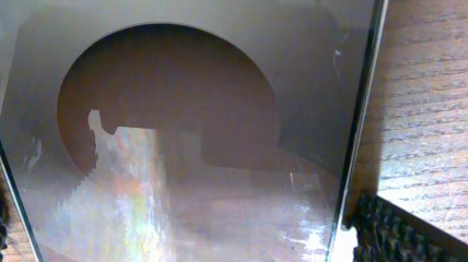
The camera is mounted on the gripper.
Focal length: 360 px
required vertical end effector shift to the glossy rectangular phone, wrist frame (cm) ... 5 up
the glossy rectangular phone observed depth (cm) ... 7
